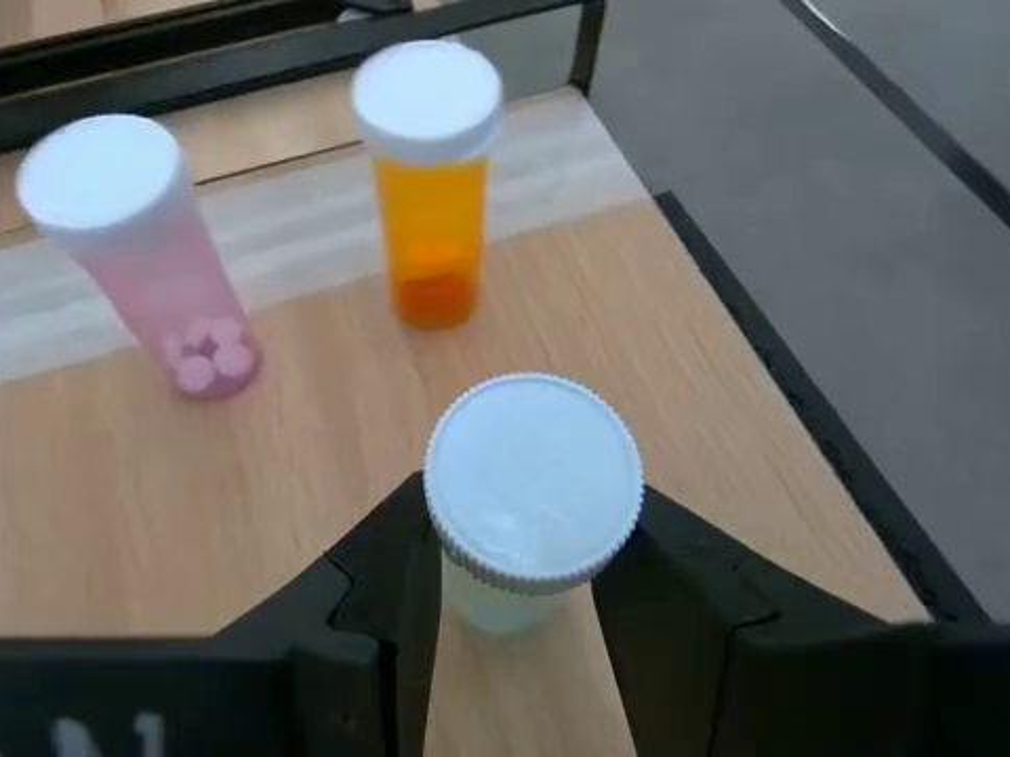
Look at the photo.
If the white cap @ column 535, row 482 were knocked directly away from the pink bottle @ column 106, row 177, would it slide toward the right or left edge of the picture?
right
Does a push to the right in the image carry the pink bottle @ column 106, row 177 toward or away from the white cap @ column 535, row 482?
toward
